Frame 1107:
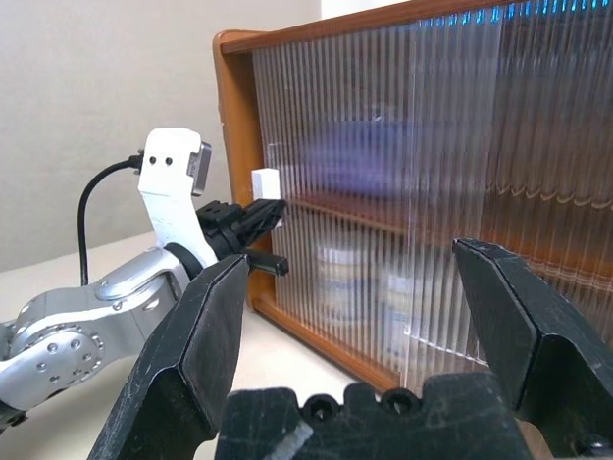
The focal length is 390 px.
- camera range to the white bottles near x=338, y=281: 0.325 m.
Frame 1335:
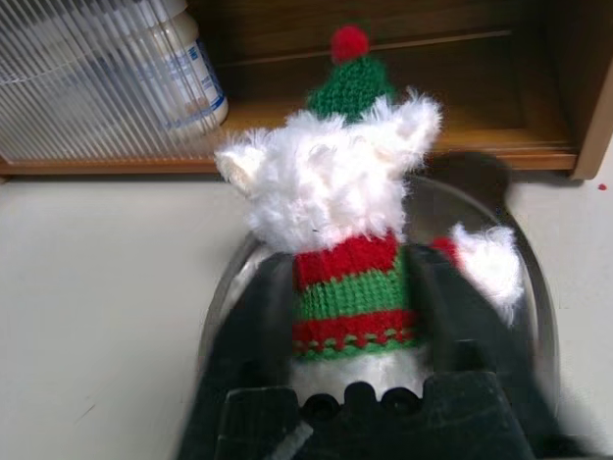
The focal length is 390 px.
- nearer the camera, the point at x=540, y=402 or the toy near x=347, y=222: The point at x=540, y=402.
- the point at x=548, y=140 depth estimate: 0.237 m.
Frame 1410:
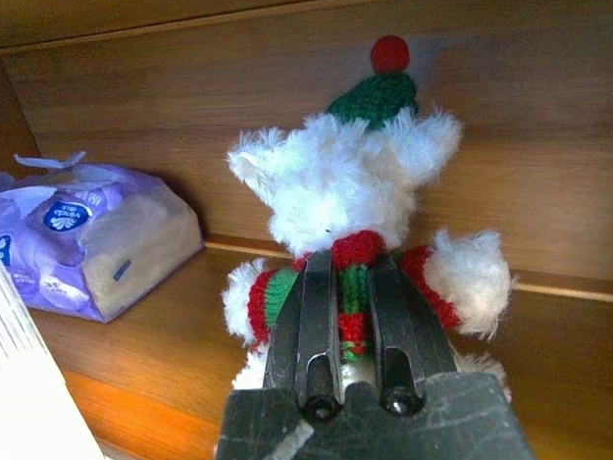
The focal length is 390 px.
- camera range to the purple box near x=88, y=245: 0.313 m.
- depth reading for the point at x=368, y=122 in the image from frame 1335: 0.118 m.
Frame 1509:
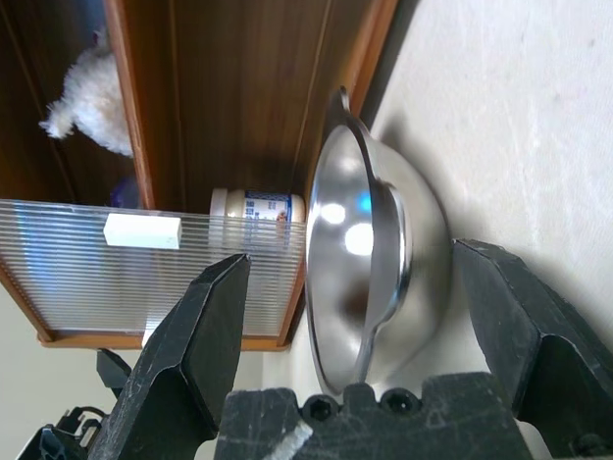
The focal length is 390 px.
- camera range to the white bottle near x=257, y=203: 0.411 m.
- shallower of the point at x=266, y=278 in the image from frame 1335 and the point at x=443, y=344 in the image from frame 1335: The point at x=443, y=344 in the image from frame 1335.
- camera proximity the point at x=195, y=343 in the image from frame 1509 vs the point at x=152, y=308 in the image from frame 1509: The point at x=195, y=343 in the image from frame 1509.
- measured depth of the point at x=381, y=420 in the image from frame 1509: 0.059 m.
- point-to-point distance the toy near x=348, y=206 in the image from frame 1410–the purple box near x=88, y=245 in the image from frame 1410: 0.276 m.
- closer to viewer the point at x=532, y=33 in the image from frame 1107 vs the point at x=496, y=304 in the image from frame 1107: The point at x=496, y=304 in the image from frame 1107.
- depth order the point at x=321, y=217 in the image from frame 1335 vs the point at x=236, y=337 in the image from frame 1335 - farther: The point at x=321, y=217 in the image from frame 1335.
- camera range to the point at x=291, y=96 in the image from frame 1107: 0.311 m.
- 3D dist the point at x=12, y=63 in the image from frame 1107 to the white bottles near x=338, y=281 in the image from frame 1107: 0.585 m.
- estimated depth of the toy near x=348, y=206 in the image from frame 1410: 0.114 m.
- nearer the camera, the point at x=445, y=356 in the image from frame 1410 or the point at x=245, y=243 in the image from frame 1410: The point at x=445, y=356 in the image from frame 1410.
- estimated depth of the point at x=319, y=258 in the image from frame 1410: 0.110 m.
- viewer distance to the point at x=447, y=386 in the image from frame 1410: 0.064 m.
